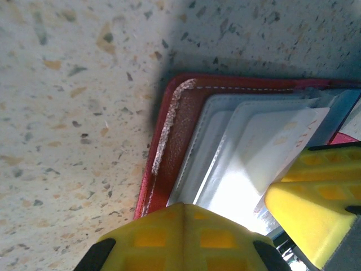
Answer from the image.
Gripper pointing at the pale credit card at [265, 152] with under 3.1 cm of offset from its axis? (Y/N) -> N
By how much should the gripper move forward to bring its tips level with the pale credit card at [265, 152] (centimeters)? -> approximately 1.8 cm
